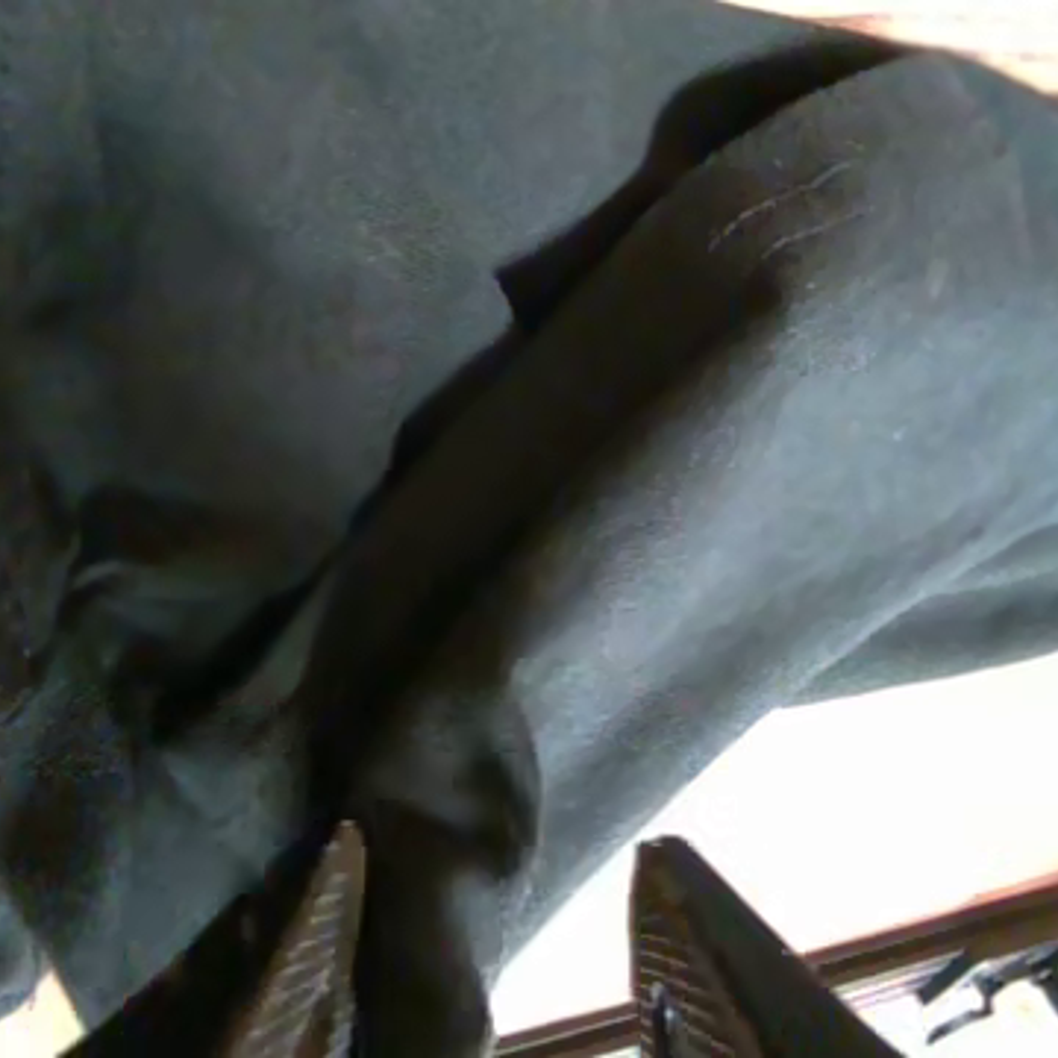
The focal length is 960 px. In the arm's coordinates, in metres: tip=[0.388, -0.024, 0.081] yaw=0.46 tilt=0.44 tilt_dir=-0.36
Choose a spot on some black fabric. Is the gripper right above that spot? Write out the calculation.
Black fabric: pixel (553, 380)
Spot straight below the gripper: (366, 477)
Gap right in the picture ≈ 0.026 m
Gap up in the picture ≈ 0.013 m
Picture right, in the arm's axes = (cos(yaw), sin(yaw)) = (cos(0.46), sin(0.46)) = (0.896, 0.444)
Picture up, in the arm's axes = (-sin(yaw), cos(yaw)) = (-0.444, 0.896)
Move = gap right × picture right + gap up × picture up = 0.026 × (0.896, 0.444) + 0.013 × (-0.444, 0.896) = (0.018, 0.023) m
Target = tip + move = (0.388, -0.024) + (0.018, 0.023) = (0.406, -0.001) m
Distance to move = √(0.018² + 0.023²) = 0.029 m
Lined up (within 0.02 m)? 0.029 ≥ 0.02, so no
